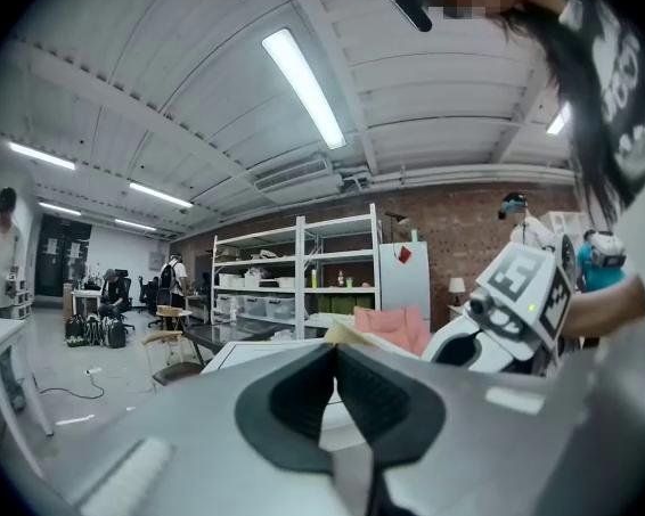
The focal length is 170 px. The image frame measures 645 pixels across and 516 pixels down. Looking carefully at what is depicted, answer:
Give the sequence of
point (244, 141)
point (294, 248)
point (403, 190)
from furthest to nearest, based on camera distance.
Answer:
point (294, 248), point (403, 190), point (244, 141)

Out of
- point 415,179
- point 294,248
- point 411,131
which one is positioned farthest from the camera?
point 294,248

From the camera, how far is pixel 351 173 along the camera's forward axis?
239.3 centimetres

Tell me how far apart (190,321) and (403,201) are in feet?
18.082

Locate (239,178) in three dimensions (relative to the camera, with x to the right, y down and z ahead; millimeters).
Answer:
(-1329, -1276, 2488)

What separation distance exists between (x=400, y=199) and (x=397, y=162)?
0.624 m

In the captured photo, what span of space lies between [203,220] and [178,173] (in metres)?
2.480

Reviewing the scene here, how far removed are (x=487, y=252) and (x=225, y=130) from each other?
3.891 m

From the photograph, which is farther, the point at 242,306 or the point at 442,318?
the point at 242,306

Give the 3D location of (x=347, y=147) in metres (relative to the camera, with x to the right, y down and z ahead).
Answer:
(0.333, -1.564, 2.173)

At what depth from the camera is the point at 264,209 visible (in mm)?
3484

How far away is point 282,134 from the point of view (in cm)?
191.9

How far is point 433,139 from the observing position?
1.829 m

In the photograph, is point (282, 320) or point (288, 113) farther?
point (282, 320)

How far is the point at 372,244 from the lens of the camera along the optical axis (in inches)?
100.21

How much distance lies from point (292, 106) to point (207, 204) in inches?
128.27

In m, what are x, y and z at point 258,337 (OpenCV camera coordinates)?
(-0.571, 0.701, 1.394)

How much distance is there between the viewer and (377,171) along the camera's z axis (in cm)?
242.8

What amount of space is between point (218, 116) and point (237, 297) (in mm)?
2530

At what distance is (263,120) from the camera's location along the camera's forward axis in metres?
1.658

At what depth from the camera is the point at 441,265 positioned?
2129 millimetres

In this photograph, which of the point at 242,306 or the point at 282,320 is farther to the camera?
the point at 242,306

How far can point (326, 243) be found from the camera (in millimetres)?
2856
